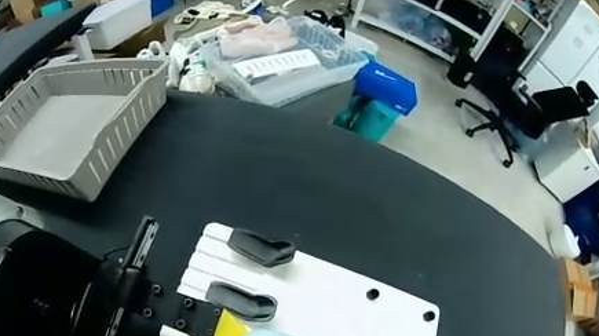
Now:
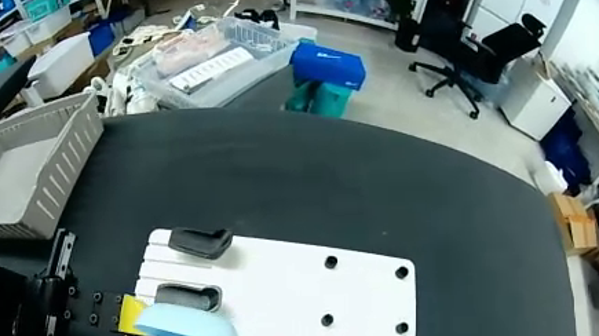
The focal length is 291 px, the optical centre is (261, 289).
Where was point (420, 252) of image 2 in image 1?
[447, 299]
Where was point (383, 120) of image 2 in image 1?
[420, 148]
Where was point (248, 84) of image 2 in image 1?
[311, 89]
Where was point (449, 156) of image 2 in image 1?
[488, 213]
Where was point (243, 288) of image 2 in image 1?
[293, 301]
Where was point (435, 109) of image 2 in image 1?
[472, 149]
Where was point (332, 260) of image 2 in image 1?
[374, 293]
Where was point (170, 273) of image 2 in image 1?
[222, 270]
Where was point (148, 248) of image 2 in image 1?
[201, 239]
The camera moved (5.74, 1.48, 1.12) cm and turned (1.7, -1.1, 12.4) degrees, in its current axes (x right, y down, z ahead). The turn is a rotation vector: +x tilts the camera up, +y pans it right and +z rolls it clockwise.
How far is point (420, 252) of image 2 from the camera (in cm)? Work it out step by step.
Match in image 1: (447, 299)
Lens distortion: too large to triangulate
Estimated depth ≈ 30.9 cm
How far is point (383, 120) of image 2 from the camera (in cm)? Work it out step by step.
Match in image 1: (420, 148)
Lens distortion: too large to triangulate
Estimated depth ≈ 140.7 cm
